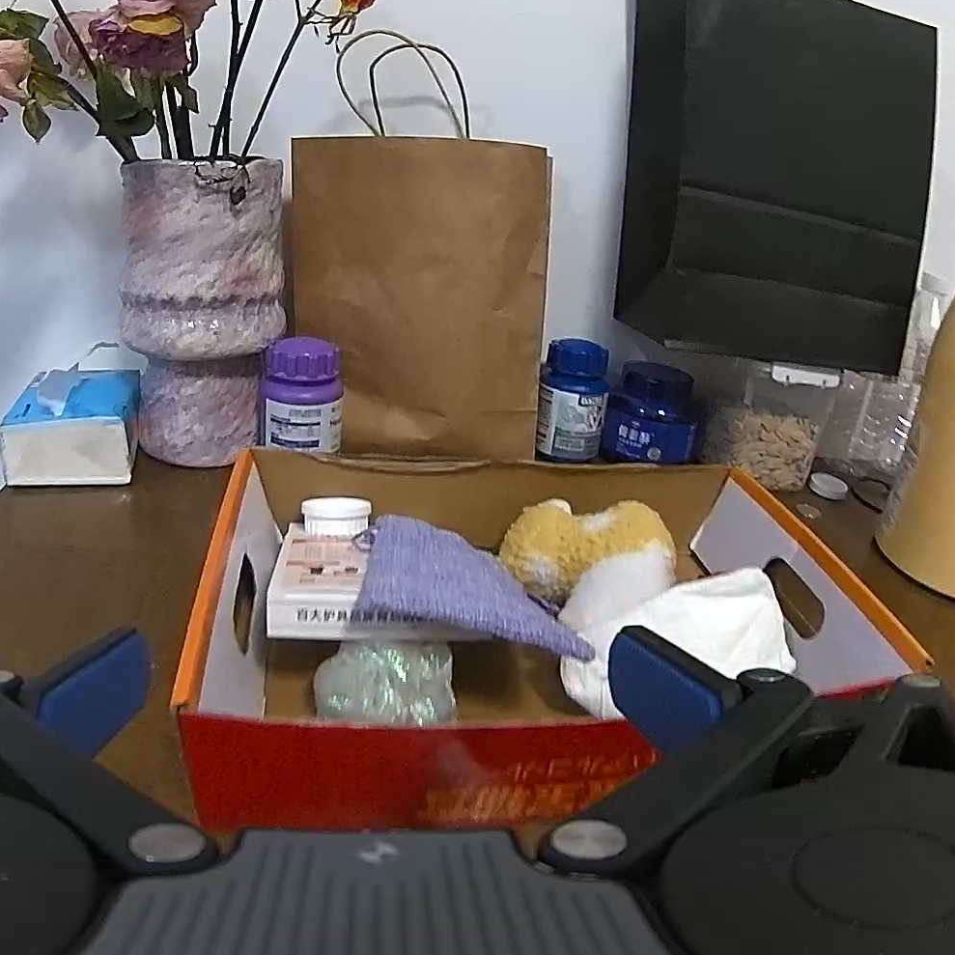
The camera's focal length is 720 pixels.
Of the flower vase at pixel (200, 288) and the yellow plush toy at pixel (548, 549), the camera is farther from the flower vase.
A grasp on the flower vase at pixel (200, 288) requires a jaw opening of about 12 cm.
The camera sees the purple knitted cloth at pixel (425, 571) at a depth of 31 cm.
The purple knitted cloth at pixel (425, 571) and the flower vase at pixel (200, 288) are 29 cm apart.
